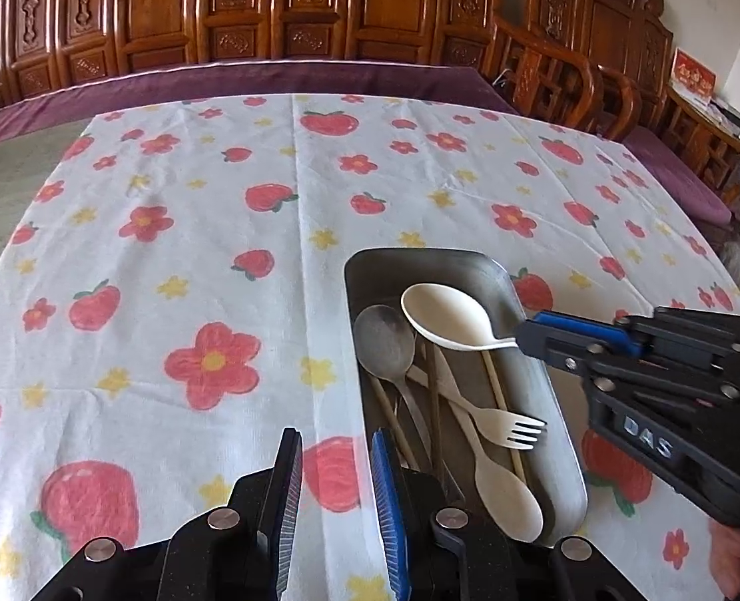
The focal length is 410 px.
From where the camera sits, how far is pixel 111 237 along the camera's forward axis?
1.107 ft

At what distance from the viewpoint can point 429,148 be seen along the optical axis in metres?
0.512

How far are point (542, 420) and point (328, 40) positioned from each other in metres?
1.205

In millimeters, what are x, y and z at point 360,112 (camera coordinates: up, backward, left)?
(278, -560, 10)

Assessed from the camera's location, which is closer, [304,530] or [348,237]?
[304,530]

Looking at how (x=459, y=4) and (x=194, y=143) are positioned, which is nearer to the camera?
(x=194, y=143)

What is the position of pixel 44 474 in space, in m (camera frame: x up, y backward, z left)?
(-0.112, -0.192, 0.217)

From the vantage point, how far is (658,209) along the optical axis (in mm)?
554

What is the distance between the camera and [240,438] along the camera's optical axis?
0.238 m

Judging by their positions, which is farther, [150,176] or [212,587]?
[150,176]

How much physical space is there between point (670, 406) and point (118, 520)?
0.283 metres

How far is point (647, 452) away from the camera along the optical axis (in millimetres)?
104

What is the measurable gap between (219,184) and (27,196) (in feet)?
0.895

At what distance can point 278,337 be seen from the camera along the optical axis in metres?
0.292

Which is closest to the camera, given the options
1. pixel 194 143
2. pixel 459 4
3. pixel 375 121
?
pixel 194 143

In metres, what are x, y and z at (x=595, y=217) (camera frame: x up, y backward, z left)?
(0.116, -0.480, -0.301)

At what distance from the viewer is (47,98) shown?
2.801 feet

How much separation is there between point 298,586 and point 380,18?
1324 mm

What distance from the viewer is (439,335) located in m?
0.245

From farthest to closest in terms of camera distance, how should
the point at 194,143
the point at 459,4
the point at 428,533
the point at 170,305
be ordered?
the point at 459,4 > the point at 194,143 > the point at 170,305 > the point at 428,533

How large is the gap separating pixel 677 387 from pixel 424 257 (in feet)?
0.680

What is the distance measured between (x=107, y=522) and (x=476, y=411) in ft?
0.825

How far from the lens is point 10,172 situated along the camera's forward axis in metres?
0.410
